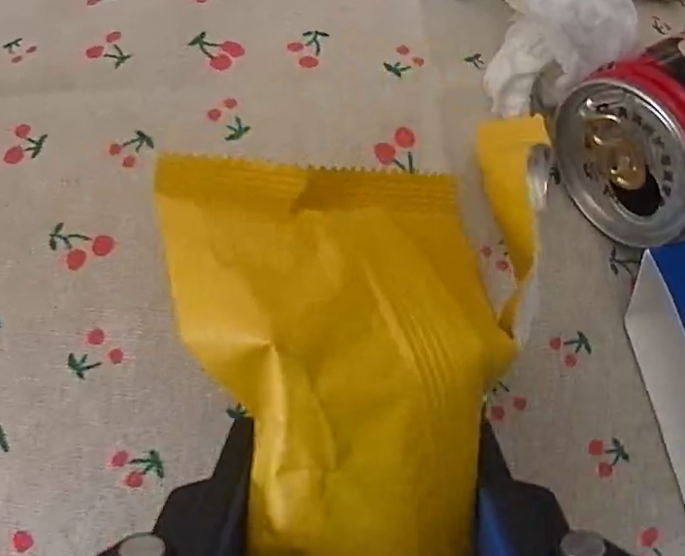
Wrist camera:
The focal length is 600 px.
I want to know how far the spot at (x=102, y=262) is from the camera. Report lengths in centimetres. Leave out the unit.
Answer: 14.3
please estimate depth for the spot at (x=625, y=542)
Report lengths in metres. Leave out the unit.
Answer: 0.128
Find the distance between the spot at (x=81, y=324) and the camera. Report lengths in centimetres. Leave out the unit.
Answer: 13.6
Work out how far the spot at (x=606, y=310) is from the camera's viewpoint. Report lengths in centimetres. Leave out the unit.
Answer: 15.3
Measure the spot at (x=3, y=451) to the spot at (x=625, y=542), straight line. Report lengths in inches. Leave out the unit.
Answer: 6.1
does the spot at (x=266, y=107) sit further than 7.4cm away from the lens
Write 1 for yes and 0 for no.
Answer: 1
